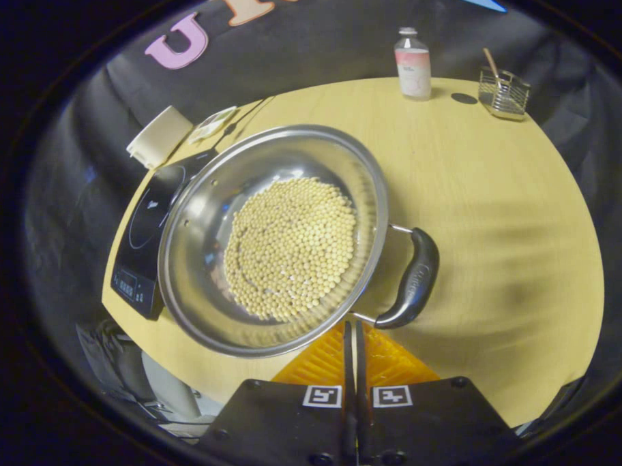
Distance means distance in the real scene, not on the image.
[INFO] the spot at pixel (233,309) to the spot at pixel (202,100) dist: 718 mm.
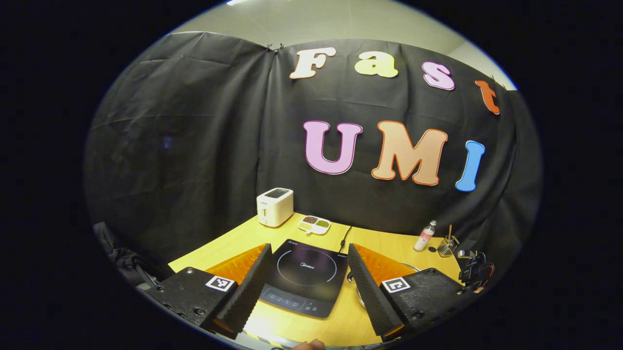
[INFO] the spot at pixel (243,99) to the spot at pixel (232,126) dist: 193 mm.
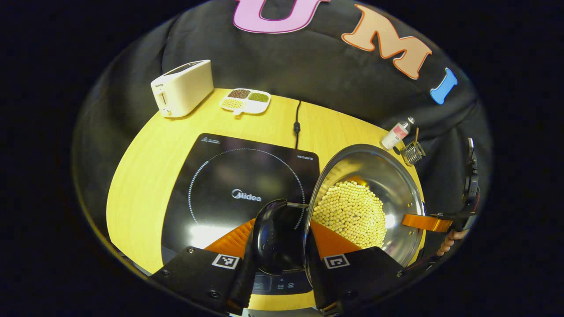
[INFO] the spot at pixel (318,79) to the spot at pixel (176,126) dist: 482 mm.
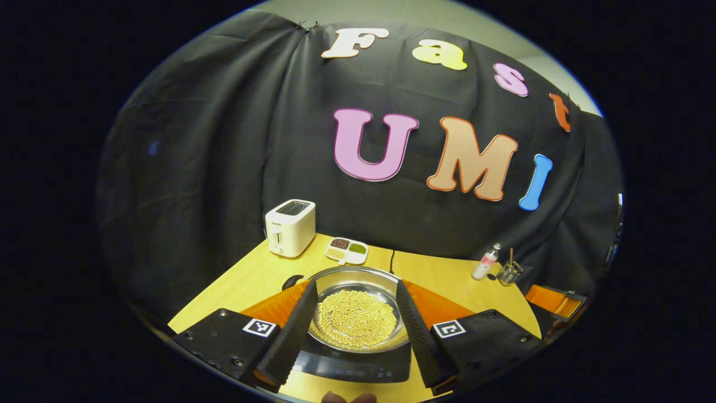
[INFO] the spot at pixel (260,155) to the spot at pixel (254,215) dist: 308 mm.
